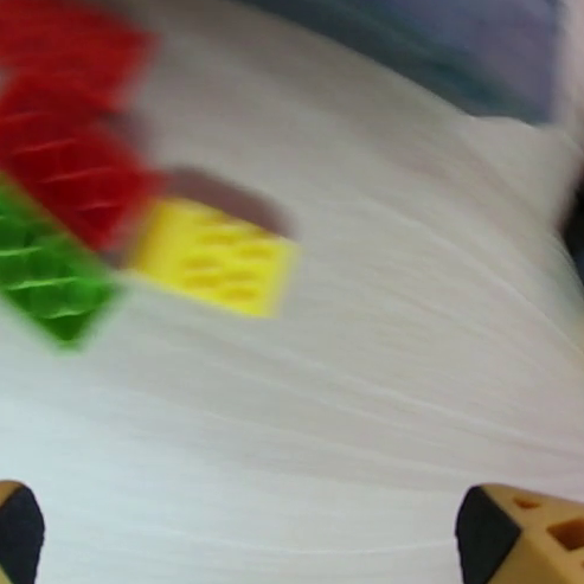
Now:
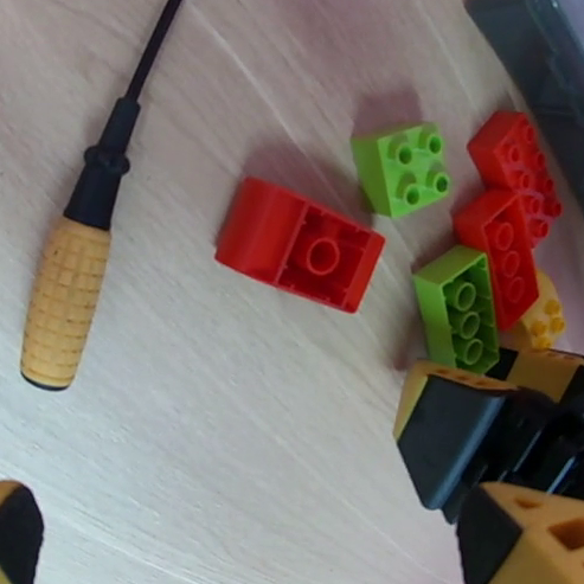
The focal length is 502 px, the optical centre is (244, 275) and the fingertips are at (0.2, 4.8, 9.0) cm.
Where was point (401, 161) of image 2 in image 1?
out of view
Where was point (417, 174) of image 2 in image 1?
out of view
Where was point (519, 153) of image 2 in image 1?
[9, 22]
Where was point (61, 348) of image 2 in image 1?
out of view
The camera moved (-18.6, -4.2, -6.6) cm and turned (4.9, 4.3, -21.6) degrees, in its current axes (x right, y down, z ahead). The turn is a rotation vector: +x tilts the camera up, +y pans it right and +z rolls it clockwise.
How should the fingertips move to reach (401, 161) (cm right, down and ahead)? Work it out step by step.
In image 1: out of view, so can't triangulate
Estimated depth ≈ 17.9 cm
Right of the camera ≈ 5.9 cm
Down from the camera ≈ -4.3 cm
From the fingertips = (right, down, depth) − fingertips = (5.9, -4.3, 17.9) − (0.2, 4.8, 9.0) = (5.7, -9.1, 8.9) cm
Is that point where the fingertips would close? no
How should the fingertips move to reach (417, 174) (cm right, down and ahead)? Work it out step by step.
In image 1: out of view, so can't triangulate
Estimated depth ≈ 18.4 cm
Right of the camera ≈ 6.8 cm
Down from the camera ≈ -3.9 cm
From the fingertips = (right, down, depth) − fingertips = (6.8, -3.9, 18.4) − (0.2, 4.8, 9.0) = (6.6, -8.7, 9.4) cm
Is that point where the fingertips would close? no
